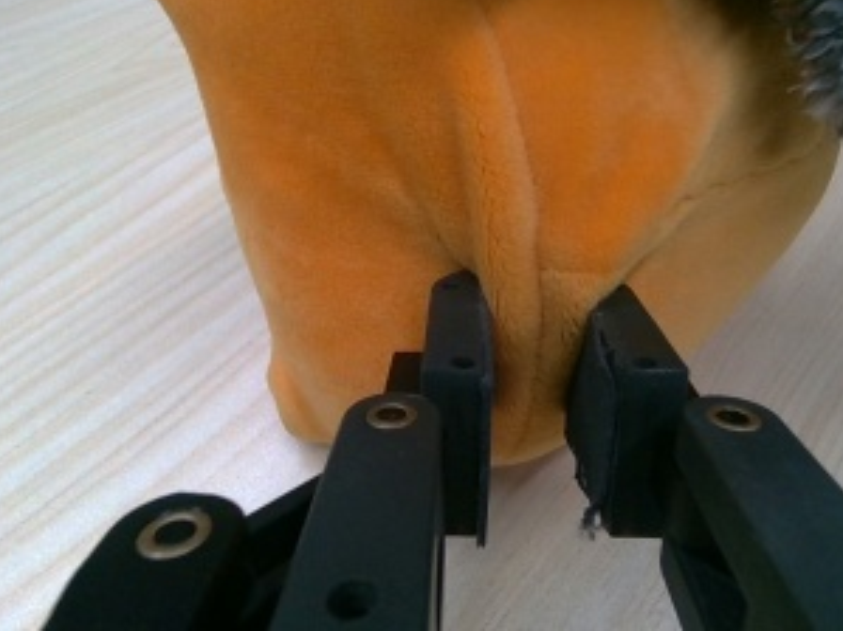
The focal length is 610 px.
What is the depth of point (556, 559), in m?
0.13
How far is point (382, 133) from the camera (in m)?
0.10
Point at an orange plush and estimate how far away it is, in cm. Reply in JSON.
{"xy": [517, 116], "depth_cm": 8.9}
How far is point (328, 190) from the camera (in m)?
0.09
